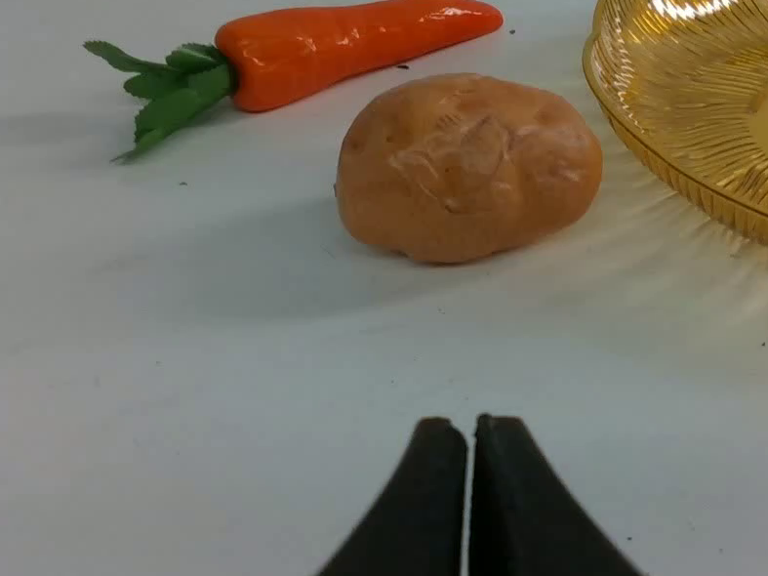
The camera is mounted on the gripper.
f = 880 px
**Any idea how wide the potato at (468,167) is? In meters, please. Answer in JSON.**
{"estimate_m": 0.091}

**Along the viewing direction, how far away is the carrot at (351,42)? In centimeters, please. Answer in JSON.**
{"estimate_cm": 40.5}

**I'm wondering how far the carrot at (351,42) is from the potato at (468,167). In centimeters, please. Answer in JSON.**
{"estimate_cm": 15.0}

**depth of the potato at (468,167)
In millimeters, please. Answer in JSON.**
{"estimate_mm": 283}

